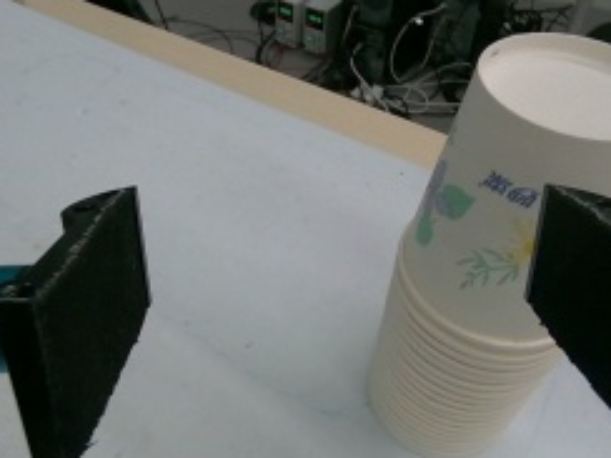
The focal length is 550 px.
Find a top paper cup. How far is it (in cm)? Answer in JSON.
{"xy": [567, 118], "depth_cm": 13.7}
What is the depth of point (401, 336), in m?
0.22
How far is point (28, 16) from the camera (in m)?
0.56
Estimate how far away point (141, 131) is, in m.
0.42
